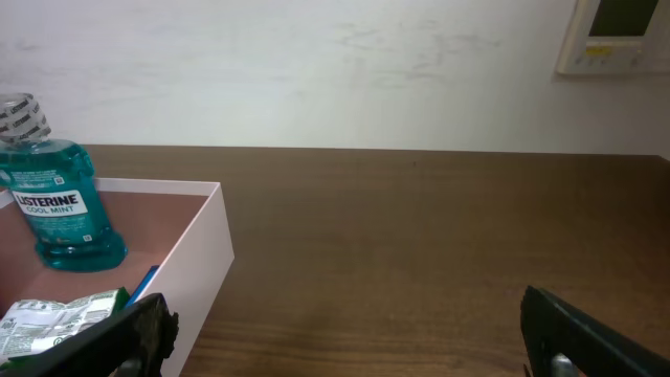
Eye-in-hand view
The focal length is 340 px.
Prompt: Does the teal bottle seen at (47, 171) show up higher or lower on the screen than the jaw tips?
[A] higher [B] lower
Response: [A]

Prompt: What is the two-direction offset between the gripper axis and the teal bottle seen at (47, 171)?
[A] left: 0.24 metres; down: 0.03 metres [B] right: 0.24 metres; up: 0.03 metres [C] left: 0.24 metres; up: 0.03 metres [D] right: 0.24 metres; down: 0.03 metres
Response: [A]

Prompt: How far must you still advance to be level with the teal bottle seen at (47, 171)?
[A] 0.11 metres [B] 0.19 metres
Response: [B]

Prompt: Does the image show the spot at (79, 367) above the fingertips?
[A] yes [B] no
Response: [B]

